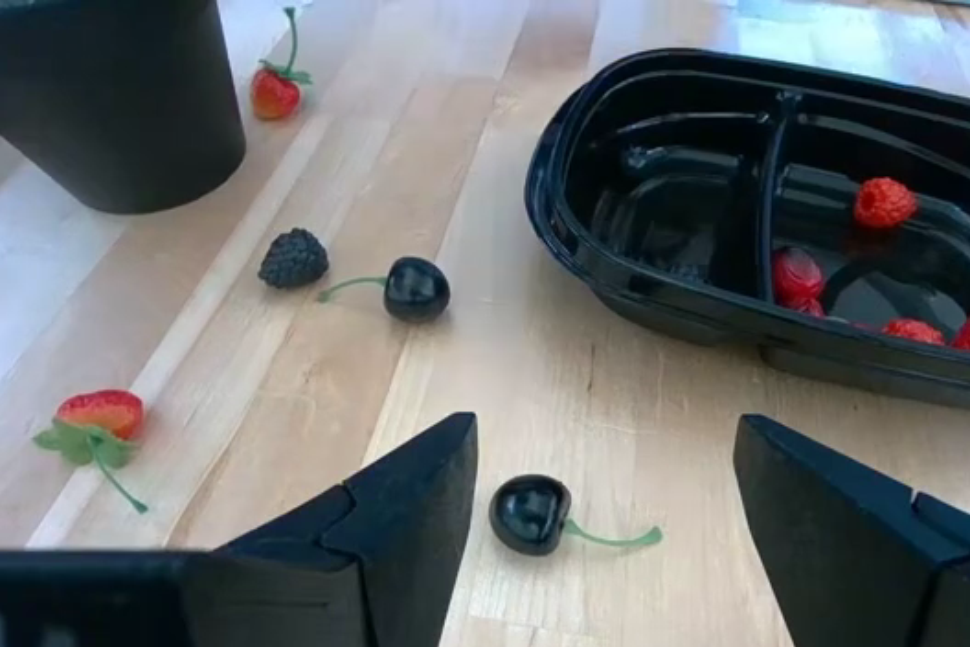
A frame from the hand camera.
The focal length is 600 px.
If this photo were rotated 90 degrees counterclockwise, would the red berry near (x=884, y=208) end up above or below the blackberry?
above
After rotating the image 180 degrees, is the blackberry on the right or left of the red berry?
right
